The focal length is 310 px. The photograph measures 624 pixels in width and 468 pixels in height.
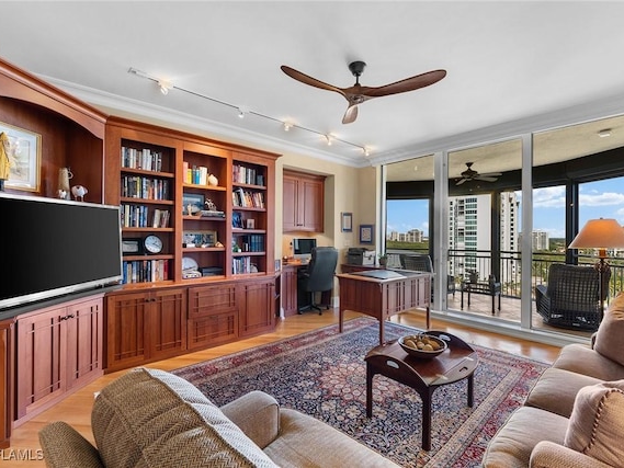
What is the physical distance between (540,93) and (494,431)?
3.11 metres

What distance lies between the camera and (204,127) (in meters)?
4.00

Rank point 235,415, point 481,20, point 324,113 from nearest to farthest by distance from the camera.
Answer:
point 235,415
point 481,20
point 324,113

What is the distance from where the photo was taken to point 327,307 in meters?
5.41

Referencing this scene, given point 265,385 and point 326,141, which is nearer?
point 265,385

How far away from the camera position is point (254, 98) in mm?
3308

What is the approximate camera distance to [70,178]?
10.0 feet

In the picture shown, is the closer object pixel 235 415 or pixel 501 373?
pixel 235 415

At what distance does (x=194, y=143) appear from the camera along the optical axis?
11.8 ft

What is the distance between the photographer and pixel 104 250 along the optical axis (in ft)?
9.35

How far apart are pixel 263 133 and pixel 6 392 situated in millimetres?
3642

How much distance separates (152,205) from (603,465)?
3.91 metres

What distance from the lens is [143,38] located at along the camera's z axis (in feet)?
7.64

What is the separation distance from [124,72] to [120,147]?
69 cm

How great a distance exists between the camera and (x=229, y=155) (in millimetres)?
3864

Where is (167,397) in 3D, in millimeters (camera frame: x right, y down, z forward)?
(-321, 363, 707)

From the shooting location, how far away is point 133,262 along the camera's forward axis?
10.9ft

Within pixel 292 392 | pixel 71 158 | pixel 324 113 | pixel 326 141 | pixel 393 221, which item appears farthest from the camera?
pixel 393 221

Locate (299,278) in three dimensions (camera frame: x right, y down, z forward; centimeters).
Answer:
(-19, 73, 509)

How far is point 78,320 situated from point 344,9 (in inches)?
123

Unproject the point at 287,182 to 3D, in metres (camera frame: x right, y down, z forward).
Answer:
(-0.40, -0.87, 5.30)

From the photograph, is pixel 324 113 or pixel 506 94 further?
pixel 324 113

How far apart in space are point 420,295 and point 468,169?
241cm
